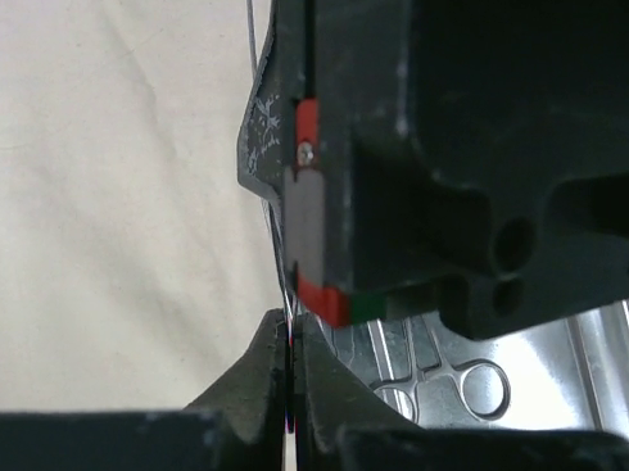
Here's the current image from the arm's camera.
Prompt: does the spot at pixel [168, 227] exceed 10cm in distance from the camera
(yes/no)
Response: yes

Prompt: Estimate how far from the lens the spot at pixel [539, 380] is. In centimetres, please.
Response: 23.5

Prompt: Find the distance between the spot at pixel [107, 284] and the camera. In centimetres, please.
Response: 24.7

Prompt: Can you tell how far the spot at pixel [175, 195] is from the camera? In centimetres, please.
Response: 24.8

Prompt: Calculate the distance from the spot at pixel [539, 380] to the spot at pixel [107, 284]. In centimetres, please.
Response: 21.5

